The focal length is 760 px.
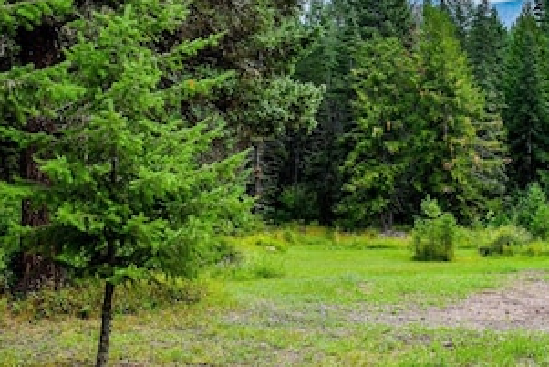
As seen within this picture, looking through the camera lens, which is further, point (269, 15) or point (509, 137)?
point (509, 137)

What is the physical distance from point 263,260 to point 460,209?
1847cm

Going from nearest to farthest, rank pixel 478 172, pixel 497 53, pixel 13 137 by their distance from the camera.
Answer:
pixel 13 137 < pixel 478 172 < pixel 497 53

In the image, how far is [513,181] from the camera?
4235 centimetres

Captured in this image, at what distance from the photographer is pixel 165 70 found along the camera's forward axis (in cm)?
762

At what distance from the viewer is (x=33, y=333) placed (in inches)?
372

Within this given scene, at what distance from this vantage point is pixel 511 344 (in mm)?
7212

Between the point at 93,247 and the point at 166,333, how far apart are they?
104 inches

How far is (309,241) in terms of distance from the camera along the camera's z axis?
99.2ft

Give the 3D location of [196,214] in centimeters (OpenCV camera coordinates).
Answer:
(-69, 27, 700)

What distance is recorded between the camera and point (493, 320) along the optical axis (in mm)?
9475

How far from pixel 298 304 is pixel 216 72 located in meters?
3.64

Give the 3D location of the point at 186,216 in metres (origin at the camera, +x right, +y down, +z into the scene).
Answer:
(-0.77, 0.29, 6.99)

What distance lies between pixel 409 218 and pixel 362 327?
1118 inches

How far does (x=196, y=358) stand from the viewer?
25.7 feet

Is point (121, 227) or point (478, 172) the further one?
point (478, 172)

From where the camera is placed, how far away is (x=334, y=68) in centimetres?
4361

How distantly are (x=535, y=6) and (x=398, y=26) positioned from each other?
91.9ft

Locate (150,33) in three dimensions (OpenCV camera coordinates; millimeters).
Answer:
(-1119, -1372, 7084)

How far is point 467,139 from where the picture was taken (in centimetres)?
3429

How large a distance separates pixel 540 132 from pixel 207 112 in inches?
1367

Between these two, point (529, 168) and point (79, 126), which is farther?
point (529, 168)

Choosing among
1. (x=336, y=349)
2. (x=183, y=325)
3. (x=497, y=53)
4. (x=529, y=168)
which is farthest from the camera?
(x=497, y=53)
